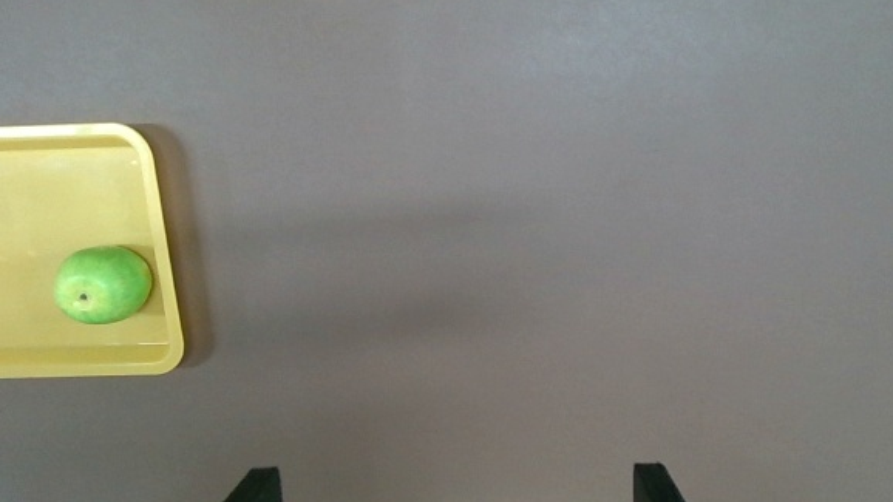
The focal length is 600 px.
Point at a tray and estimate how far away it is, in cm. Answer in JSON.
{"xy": [78, 183], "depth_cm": 61.3}
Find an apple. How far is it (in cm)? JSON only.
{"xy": [104, 280], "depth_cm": 57.8}
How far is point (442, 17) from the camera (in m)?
0.565
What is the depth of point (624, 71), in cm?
56.9
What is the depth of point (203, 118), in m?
0.598
